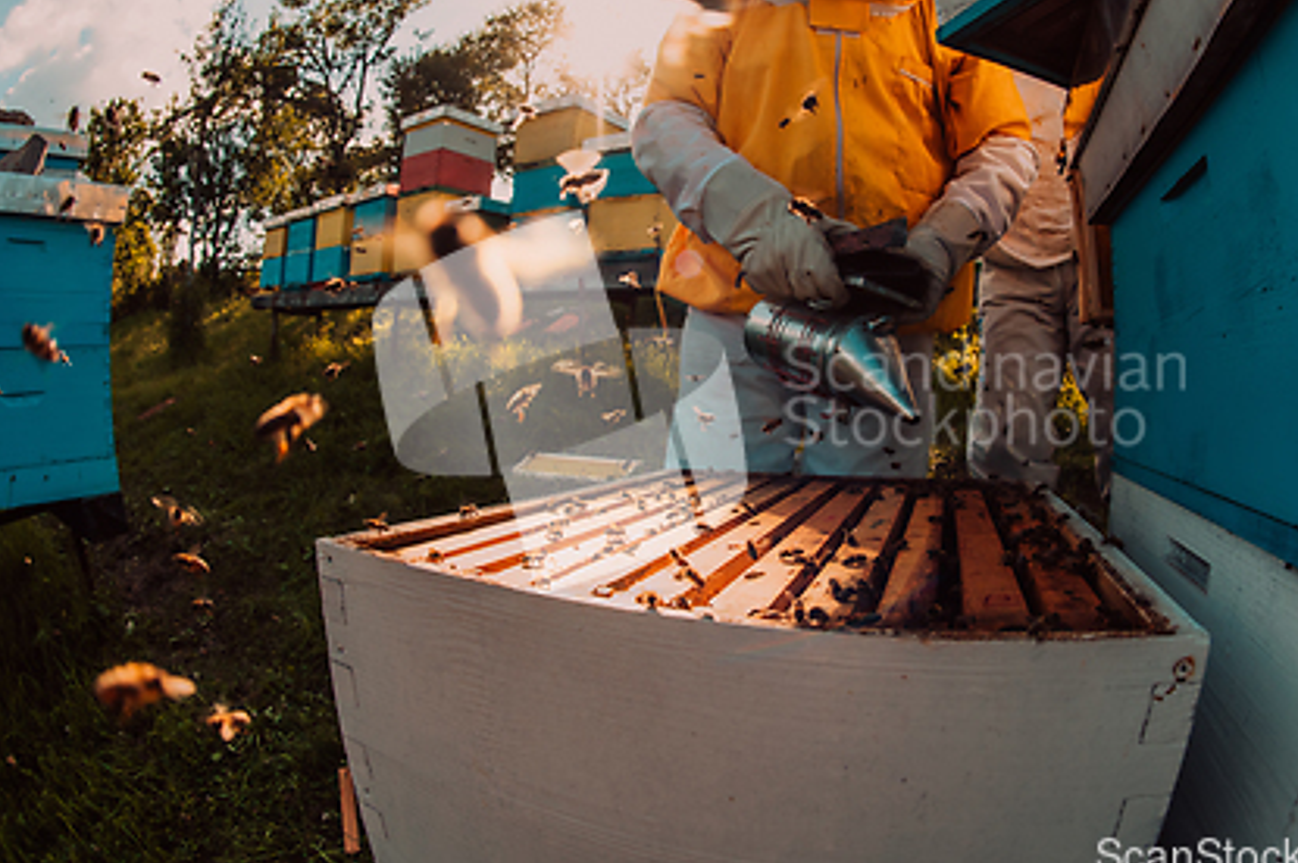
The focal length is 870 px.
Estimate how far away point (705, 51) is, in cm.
122.9
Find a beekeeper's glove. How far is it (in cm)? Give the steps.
Pixel: (770, 236)
Edges: (711, 176), (836, 304)
Size in pixels = sqrt((836 - 711)**2 + (304 - 176)**2) = 179 px
True size ~ 22.0 cm
Distance = focal length * true size / size in pixels = 870 * 22.0 / 179 = 106.9 cm
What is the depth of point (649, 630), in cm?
55.7
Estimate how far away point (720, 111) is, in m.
1.254
